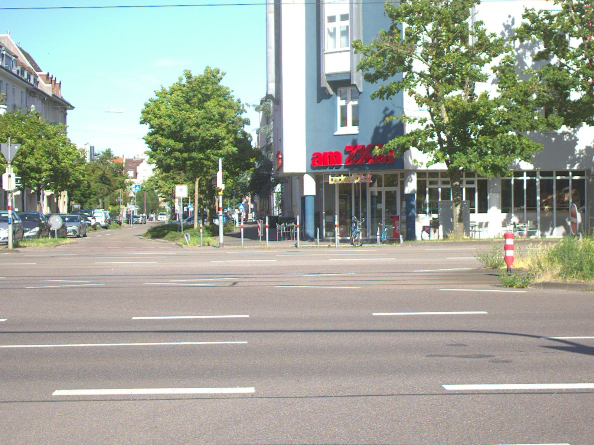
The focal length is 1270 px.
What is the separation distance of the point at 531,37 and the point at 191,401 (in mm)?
44527

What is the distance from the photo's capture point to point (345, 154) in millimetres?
54927

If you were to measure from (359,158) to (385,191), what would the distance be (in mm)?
7107

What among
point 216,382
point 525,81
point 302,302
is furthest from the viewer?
point 525,81

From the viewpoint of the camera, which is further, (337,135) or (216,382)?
(337,135)

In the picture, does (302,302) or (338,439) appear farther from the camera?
(302,302)

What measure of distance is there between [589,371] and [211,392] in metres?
3.35

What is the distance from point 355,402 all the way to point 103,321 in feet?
23.2

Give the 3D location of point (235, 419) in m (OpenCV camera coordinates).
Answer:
(-0.42, 1.35, 8.81)

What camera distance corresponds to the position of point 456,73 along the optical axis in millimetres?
44509

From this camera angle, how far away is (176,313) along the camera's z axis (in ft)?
55.0

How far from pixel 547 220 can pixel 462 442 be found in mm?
47951

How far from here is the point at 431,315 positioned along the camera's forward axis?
1603 centimetres

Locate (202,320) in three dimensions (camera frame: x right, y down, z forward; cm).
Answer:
(-117, 121, 1575)

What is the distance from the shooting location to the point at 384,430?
8242mm

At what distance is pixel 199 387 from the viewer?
33.4ft

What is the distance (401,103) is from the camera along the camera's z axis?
5297 centimetres

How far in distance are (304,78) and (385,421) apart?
157 ft

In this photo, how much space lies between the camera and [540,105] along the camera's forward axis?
50.3m

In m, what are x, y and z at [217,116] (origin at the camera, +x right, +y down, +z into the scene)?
(-4.33, -5.70, 69.21)

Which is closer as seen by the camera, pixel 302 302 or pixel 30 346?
pixel 30 346

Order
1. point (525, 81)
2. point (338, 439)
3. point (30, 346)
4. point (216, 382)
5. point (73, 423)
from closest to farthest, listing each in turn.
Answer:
point (338, 439) → point (73, 423) → point (216, 382) → point (30, 346) → point (525, 81)

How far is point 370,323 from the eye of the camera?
15.1 m
